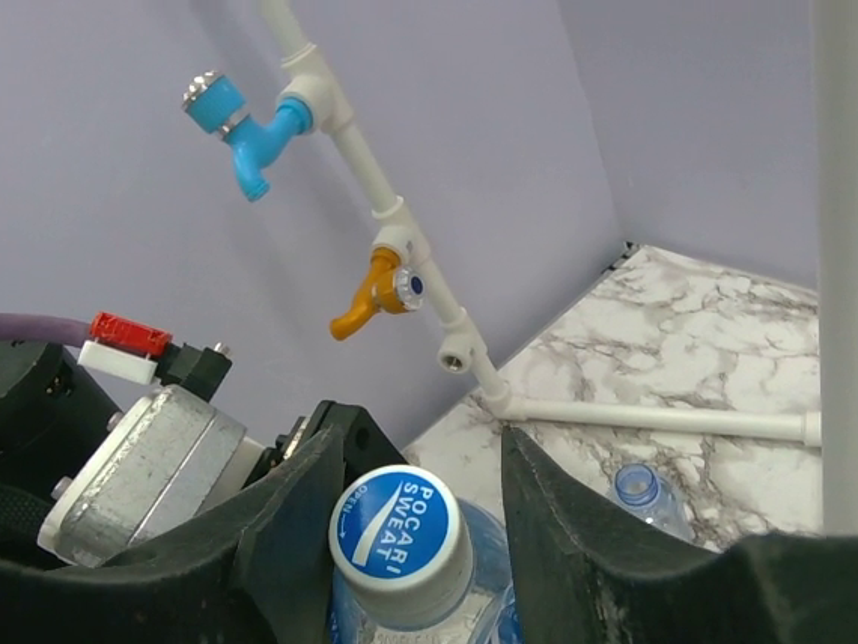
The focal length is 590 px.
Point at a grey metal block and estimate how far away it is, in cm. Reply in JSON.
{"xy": [140, 467], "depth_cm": 13.6}
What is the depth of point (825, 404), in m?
0.279
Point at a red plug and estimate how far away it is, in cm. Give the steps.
Position in the image: (128, 334)
Endpoints: (91, 323), (166, 348)
Span in the image = sqrt((166 - 91)^2 + (348 - 323)^2) = 79 px
True span ≈ 1.9 cm
Distance = focal length * true span / span in the image = 590 * 1.9 / 79 = 14.2 cm
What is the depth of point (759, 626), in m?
0.033
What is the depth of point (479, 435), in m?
0.764
